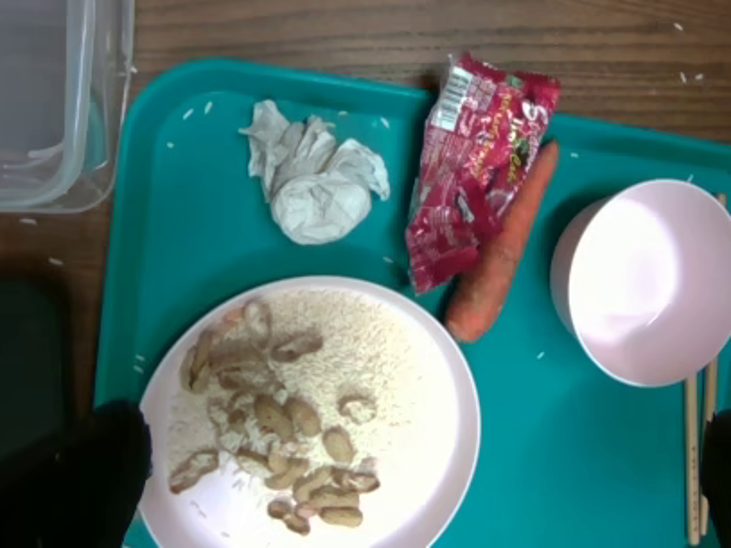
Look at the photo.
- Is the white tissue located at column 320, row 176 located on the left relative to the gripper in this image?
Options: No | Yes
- Yes
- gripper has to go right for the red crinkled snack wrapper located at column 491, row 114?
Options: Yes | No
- Yes
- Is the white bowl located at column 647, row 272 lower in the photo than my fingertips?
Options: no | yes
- no
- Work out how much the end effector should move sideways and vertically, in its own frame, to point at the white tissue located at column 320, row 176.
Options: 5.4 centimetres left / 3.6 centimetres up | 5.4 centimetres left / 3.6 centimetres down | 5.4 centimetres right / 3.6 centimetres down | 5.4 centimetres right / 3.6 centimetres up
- 5.4 centimetres left / 3.6 centimetres down
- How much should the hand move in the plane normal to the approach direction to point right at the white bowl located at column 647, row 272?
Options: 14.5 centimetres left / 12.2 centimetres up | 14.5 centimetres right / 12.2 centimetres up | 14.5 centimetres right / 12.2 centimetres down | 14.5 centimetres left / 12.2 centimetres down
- 14.5 centimetres right / 12.2 centimetres down
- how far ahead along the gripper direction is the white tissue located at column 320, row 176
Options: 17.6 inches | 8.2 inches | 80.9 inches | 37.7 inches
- 8.2 inches
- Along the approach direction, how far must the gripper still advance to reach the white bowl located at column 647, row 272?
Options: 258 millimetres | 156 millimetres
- 258 millimetres
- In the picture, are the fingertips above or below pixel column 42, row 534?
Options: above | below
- above
